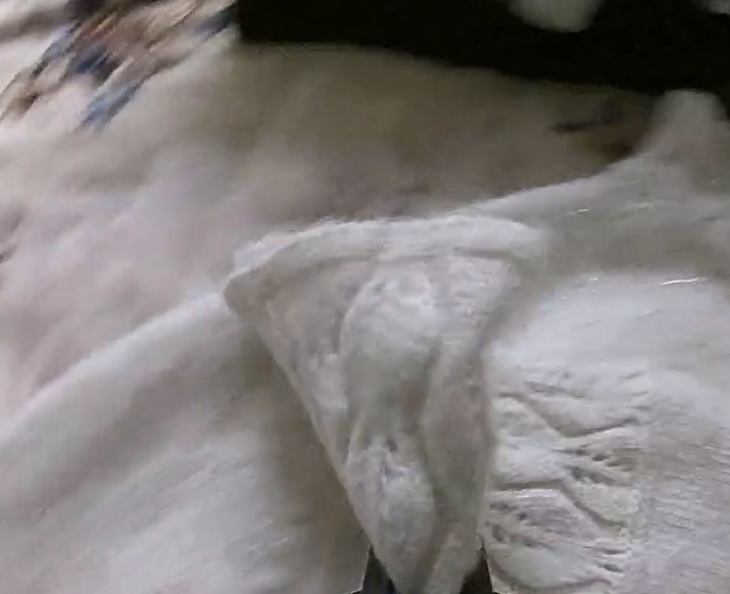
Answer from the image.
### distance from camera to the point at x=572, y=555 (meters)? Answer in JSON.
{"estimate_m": 0.098}

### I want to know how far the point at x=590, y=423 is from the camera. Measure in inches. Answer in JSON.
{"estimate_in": 4.3}

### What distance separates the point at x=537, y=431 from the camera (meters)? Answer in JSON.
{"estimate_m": 0.110}

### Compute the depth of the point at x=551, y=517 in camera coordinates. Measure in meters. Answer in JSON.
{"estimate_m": 0.102}

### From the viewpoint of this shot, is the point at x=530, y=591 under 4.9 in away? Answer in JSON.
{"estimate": true}

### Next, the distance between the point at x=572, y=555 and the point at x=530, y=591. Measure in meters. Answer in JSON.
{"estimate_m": 0.010}

